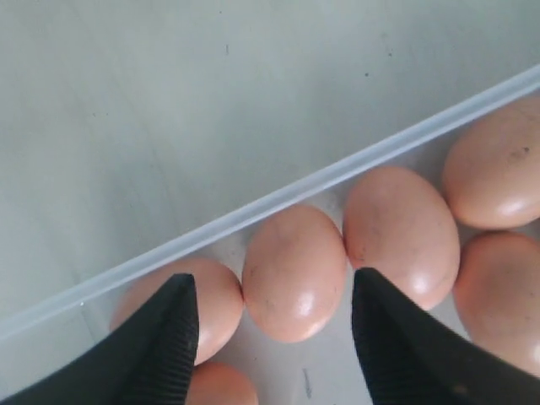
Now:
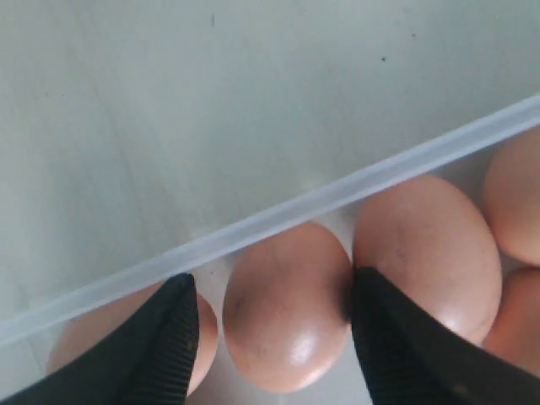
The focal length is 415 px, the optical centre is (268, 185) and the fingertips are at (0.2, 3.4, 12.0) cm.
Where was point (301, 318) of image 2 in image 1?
[302, 280]
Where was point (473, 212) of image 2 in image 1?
[433, 193]
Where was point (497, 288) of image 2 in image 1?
[456, 254]
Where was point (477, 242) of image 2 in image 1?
[437, 218]
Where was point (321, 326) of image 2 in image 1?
[318, 286]
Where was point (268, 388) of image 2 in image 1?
[278, 338]
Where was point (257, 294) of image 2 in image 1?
[266, 262]
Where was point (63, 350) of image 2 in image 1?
[124, 312]
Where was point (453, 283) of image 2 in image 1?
[418, 251]
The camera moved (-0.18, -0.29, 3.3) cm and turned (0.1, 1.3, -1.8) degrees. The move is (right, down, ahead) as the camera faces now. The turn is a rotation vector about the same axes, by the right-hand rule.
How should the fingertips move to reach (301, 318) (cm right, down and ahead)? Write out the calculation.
Same point in image 1: (302, 280)
Lens distortion: small
Corrected for the turn = (302, 280) rotated by (-0.1, -1.3, 1.8) degrees = (290, 281)
Parallax in y = 281 - 318 = -37 px
Pixels from centre = 281 - 185 = 96 px
Depth = (focal length * move down - pixels from centre * move ahead) / parallax = (415 * (-0.29) - 96 * 3.3) / (-37) = (-120.35 - 316.8) / (-37) = -437.15 / (-37) = 11.8 cm
Right of the camera = (x - centre x) * depth / focal length = (301 - 268) * 11.8 / 415 = 0.9 cm
Down from the camera = (y - centre y) * depth / focal length = (318 - 185) * 11.8 / 415 = 3.8 cm
Offset = (right, down, depth) - fingertips = (0.9, 3.8, 11.8) - (0.2, 3.4, 12.0) = (0.7, 0.4, -0.2) cm
Between the fingers? yes
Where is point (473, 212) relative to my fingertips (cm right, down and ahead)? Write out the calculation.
Same point in image 1: (433, 193)
Lens distortion: small
Corrected for the turn = (433, 193) rotated by (-0.1, -1.3, 1.8) degrees = (422, 199)
Parallax in x = 422 - 473 = -51 px
Pixels from centre = 422 - 268 = 154 px
Depth = (focal length * move right - pixels from centre * move ahead) / parallax = (415 * (-0.18) - 154 * 3.3) / (-51) = (-74.7 - 508.2) / (-51) = -582.9 / (-51) = 11.4 cm
Right of the camera = (x - centre x) * depth / focal length = (473 - 268) * 11.4 / 415 = 5.6 cm
Down from the camera = (y - centre y) * depth / focal length = (212 - 185) * 11.4 / 415 = 0.7 cm
Offset = (right, down, depth) - fingertips = (5.6, 0.7, 11.4) - (0.2, 3.4, 12.0) = (5.4, -2.7, -0.6) cm
Between the fingers? no
